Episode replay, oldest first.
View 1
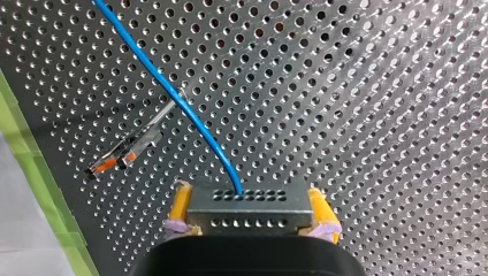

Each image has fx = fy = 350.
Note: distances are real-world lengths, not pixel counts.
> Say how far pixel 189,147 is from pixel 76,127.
5.4 inches
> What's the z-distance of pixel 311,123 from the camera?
14.7 inches
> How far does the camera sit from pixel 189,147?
15.9 inches
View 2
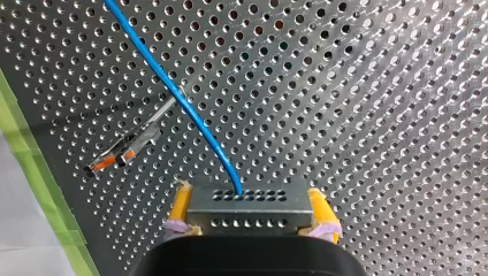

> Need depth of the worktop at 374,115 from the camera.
14.2 inches
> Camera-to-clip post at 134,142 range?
9.4 inches
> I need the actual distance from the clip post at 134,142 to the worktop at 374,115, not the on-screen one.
9.6 inches
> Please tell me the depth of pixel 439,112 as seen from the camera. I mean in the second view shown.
13.8 inches
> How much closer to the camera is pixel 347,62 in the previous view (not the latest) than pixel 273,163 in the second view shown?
2.3 inches
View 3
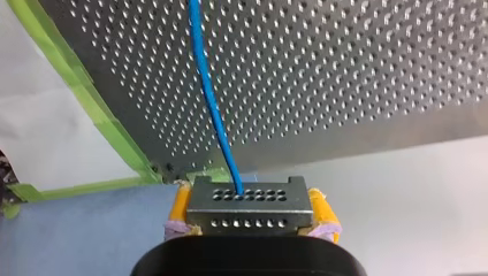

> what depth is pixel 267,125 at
19.0 inches
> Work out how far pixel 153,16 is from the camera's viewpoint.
15.4 inches
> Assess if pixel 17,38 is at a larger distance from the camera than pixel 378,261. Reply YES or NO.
NO
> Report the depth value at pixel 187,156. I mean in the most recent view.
21.6 inches
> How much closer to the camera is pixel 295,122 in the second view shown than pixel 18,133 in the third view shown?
8.5 inches
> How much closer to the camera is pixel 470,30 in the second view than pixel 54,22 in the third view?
3.8 inches
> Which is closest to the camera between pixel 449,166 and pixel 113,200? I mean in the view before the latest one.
pixel 449,166
